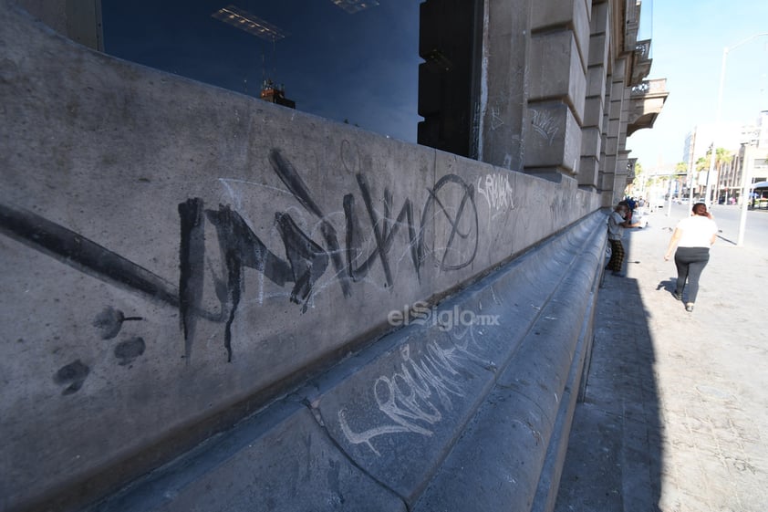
- the depth at the gray concrete block seen at [557, 69]?
- I'd say 4.22 metres.
- how much further back is the spot at [441, 27] compared to the spot at [219, 418]
- It's 2.96 metres farther away.
- the spot at [266, 325] or the spot at [161, 252] nearer to camera
- The closer one is the spot at [161, 252].
- Between the spot at [161, 252] and the gray concrete block seen at [557, 69], what's the distance?
- Looks like 4.15 metres.
